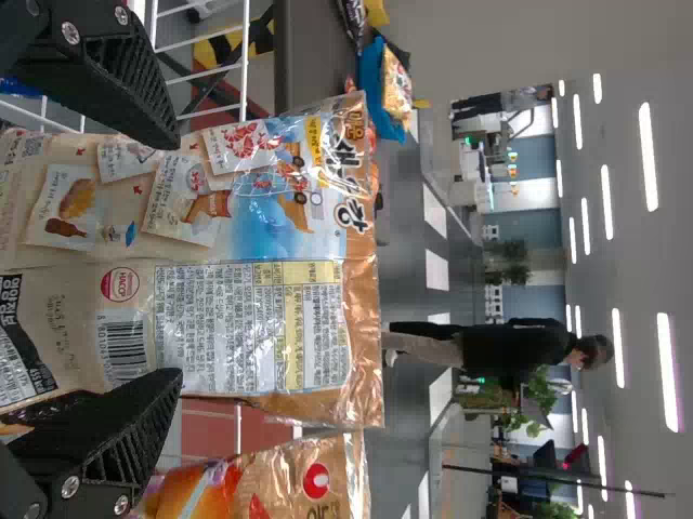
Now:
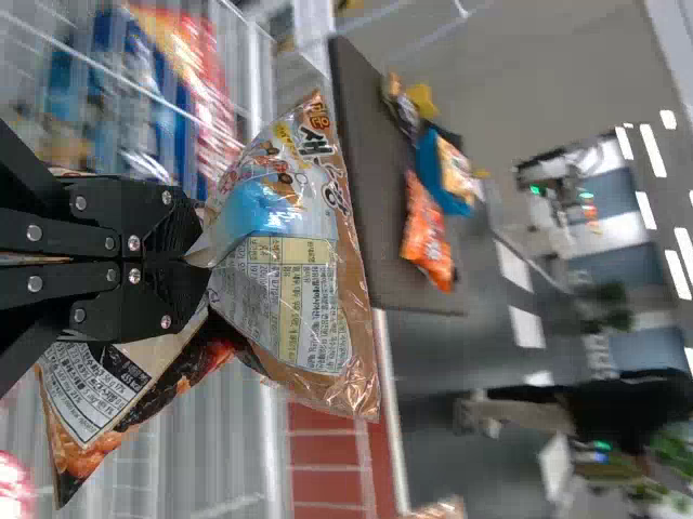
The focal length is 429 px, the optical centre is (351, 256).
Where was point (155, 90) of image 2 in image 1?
out of view
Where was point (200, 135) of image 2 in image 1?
out of view
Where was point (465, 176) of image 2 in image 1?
[405, 97]
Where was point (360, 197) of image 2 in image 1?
[290, 91]
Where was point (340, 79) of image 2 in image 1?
out of view
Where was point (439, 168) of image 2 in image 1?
[381, 82]
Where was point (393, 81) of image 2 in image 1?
out of view
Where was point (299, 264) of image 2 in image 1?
moved
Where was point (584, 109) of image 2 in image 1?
[534, 53]
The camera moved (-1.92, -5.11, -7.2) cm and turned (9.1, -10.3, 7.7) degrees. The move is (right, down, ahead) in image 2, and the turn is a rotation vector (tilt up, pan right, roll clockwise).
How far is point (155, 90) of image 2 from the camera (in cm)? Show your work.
Match in image 1: out of view, so can't triangulate
Estimated depth ≈ 39.7 cm
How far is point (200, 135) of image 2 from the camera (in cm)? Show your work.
Match in image 1: out of view, so can't triangulate
Estimated depth ≈ 40.8 cm
